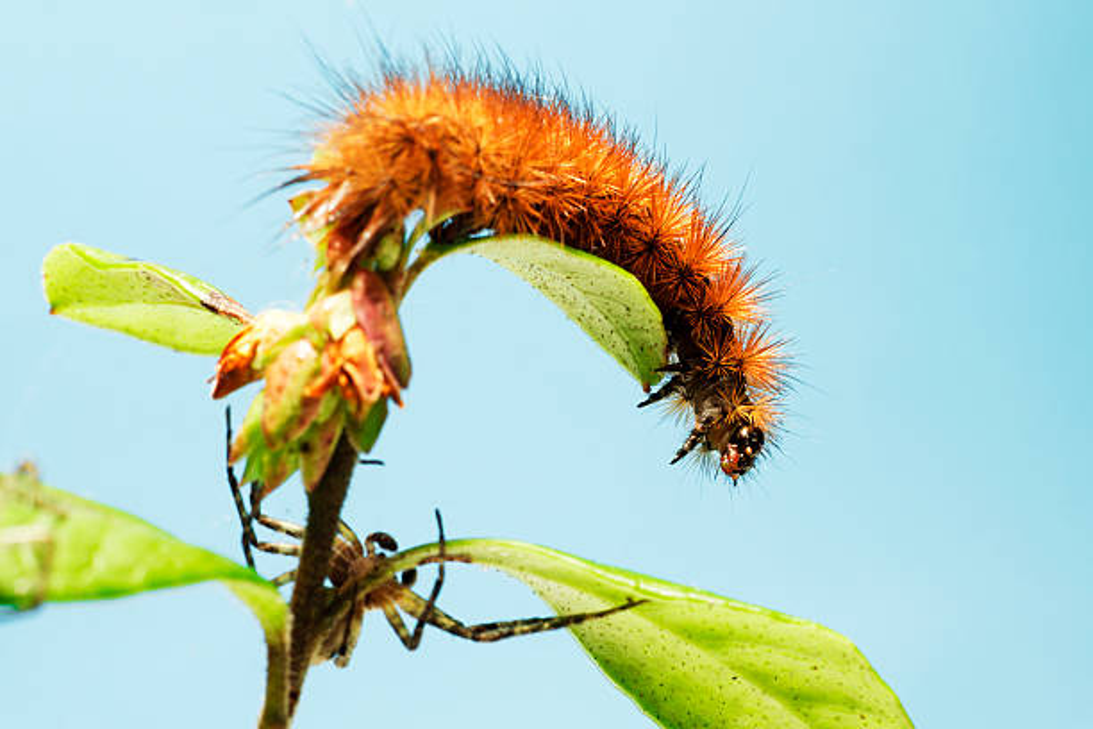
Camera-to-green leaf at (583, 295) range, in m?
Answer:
0.137
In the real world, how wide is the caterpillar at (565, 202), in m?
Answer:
0.011
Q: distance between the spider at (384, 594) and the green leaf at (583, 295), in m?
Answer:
0.029
